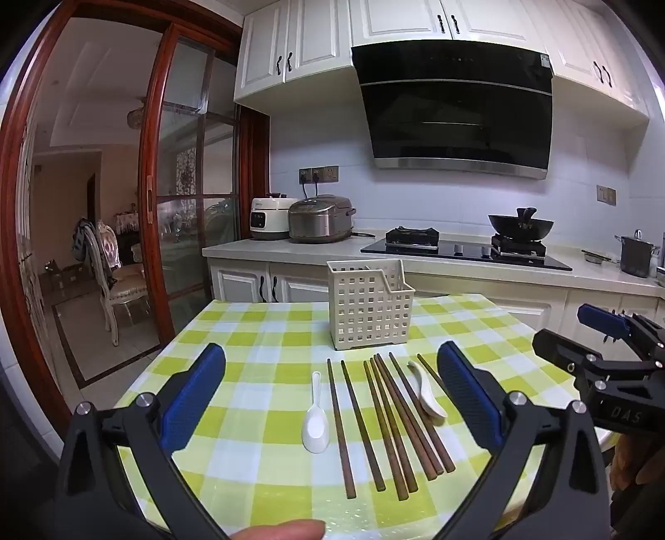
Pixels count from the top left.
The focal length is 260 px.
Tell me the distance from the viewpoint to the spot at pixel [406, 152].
109.9 centimetres
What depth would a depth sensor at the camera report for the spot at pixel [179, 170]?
108.4 centimetres
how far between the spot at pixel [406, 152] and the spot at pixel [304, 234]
62.7 centimetres
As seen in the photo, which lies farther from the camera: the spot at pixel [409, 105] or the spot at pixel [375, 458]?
the spot at pixel [409, 105]
